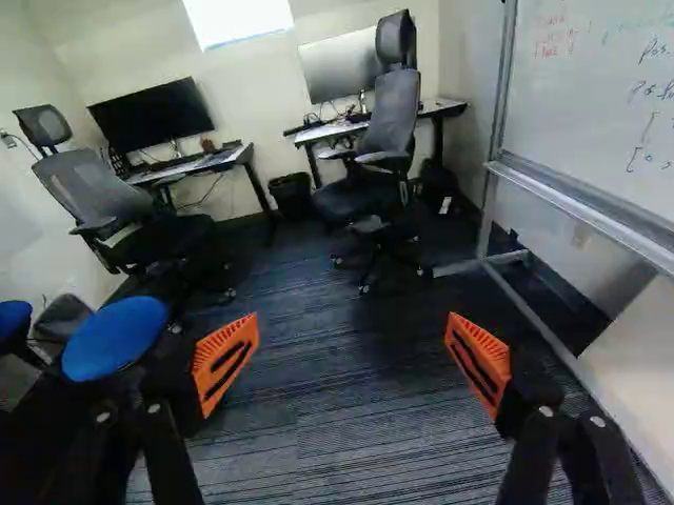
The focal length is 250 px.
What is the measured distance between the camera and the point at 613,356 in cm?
81.8

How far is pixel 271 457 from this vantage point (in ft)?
3.101

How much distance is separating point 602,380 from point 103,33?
346.8 centimetres

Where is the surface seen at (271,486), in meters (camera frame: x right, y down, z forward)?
(-0.266, 0.789, 0.872)

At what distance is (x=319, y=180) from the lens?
2.387 meters

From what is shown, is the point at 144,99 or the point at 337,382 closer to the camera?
the point at 337,382

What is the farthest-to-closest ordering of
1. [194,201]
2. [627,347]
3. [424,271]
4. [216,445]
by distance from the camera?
[194,201], [424,271], [216,445], [627,347]

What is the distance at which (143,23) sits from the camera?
1694mm

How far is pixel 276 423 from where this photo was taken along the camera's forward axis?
1040mm

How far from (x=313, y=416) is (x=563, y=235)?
1369mm

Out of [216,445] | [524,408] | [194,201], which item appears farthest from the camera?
[194,201]

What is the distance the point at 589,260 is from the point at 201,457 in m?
1.767

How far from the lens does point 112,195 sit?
142.0 cm

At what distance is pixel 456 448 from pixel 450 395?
182 millimetres

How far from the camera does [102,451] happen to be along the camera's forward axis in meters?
0.088

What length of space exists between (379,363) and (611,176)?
1.016 m

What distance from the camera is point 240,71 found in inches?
75.29

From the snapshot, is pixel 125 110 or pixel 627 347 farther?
pixel 125 110

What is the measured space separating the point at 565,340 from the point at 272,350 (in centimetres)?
135.6

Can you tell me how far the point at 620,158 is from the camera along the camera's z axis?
58.0 cm

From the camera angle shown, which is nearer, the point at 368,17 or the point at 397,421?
the point at 397,421

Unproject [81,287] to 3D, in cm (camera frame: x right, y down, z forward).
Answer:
(-184.0, 16.7, 170.1)

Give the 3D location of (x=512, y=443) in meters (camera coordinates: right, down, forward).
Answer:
(0.559, 0.607, 0.829)
